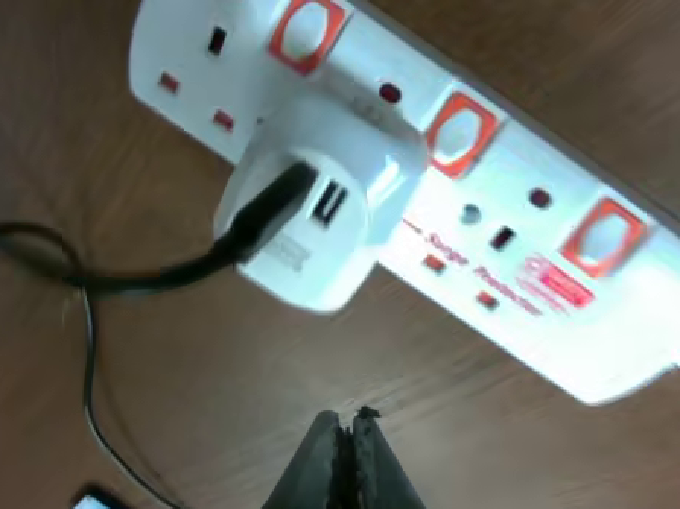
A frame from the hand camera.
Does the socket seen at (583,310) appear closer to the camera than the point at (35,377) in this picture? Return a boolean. true
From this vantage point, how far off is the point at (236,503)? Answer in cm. 35.4 centimetres
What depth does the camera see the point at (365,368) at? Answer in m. 0.244 metres
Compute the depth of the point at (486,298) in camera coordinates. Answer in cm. 17.0 centimetres
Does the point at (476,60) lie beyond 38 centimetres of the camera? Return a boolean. false
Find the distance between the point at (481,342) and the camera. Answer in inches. 8.4 inches
